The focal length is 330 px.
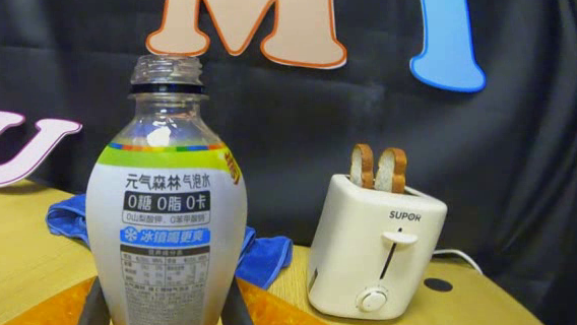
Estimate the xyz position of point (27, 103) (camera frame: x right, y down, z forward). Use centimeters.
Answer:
(-67.8, -17.9, 64.3)

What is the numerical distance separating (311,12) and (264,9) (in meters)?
0.09

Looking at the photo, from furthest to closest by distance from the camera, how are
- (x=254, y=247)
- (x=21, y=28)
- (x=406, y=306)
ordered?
(x=21, y=28), (x=254, y=247), (x=406, y=306)

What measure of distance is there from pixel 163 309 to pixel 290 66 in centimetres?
56.1

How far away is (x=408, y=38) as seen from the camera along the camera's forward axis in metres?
0.60

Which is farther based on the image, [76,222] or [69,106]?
[69,106]

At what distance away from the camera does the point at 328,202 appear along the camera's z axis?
0.49m

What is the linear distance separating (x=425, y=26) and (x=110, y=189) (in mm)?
690

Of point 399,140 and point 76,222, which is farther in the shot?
point 399,140

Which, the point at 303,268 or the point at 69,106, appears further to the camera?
the point at 69,106

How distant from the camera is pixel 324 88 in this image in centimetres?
61.3

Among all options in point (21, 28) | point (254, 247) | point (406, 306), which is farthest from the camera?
point (21, 28)

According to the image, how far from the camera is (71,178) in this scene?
69.3 centimetres

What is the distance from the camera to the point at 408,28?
0.59 meters

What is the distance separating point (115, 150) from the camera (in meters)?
0.11

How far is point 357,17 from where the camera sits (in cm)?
58.4

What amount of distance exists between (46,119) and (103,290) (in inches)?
31.20

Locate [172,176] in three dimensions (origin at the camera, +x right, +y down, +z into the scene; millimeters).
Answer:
(-41, 6, 110)

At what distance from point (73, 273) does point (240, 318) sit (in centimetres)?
32.0

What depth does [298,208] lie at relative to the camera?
656 millimetres

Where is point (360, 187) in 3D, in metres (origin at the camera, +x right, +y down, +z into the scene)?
(0.100, 0.038, 0.438)

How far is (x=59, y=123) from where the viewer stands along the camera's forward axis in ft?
2.17

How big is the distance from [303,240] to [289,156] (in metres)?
0.20
